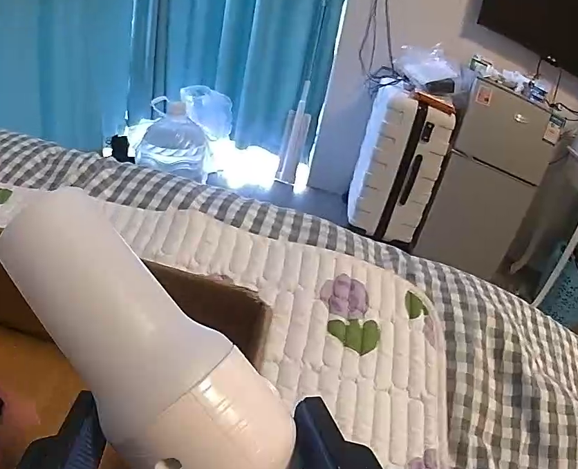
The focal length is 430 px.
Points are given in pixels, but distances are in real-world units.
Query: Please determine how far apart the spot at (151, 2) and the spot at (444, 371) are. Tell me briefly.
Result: 6.5 feet or so.
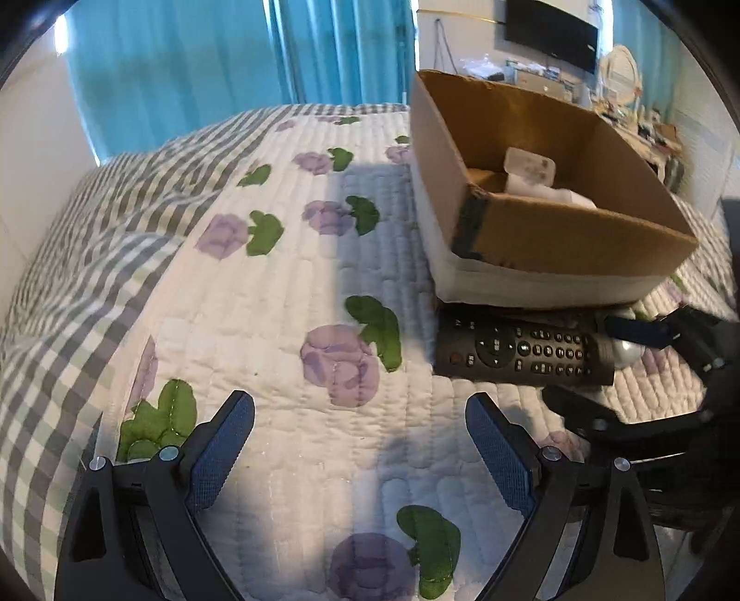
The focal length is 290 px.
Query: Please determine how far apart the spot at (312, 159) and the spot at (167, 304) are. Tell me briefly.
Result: 0.7 feet or so.
